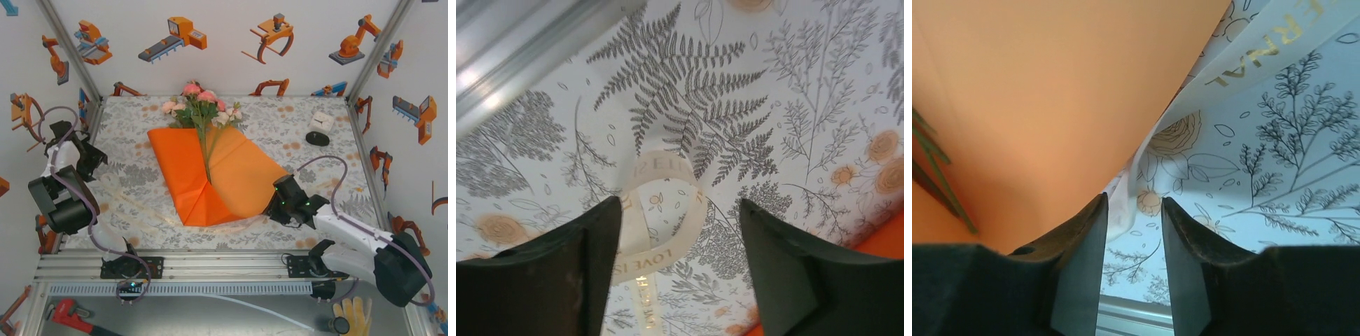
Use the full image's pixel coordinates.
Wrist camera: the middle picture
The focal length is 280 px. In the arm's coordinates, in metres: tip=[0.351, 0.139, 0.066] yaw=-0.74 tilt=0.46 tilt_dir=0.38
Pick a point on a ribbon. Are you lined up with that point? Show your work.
Ribbon: at (660, 166)
Going straight down, the gripper lands at: (670, 177)
Offset right in the image ≈ -0.005 m
Offset up in the image ≈ 0.005 m
Image right, in the arm's axes = (cos(yaw), sin(yaw)) = (cos(-0.74), sin(-0.74)) = (0.738, -0.674)
Image up, in the arm's axes = (-sin(yaw), cos(yaw)) = (0.674, 0.738)
Move = offset right * image right + offset up * image up = -0.005 * (0.738, -0.674) + 0.005 * (0.674, 0.738) = (0.000, 0.007) m
New position = tip + move = (0.351, 0.139) + (0.000, 0.007) = (0.351, 0.146) m
Length of the move = sqrt(0.000^2 + 0.007^2) = 0.007 m
Lined up (within 0.02 m)? 0.007 < 0.02, so yes
